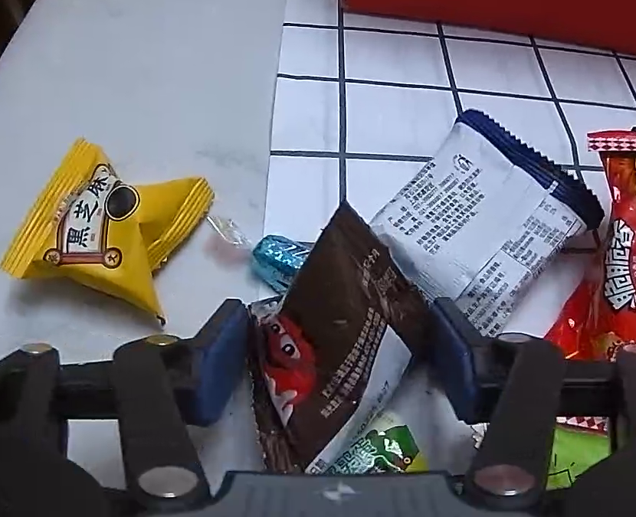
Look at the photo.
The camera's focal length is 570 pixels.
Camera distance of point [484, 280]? Somewhere near 165 millimeters.
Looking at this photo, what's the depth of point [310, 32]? Around 242 millimeters.
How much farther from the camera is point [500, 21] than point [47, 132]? Point [500, 21] is farther by 35 millimeters.
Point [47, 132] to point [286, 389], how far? Around 152 millimeters, point to point.
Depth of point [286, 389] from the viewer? Around 131 millimeters.
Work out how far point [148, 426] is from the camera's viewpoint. Approximately 78 millimeters.
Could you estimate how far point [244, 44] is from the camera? It's about 239 millimeters away.
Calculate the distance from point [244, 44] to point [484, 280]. Somewhere around 150 millimeters.
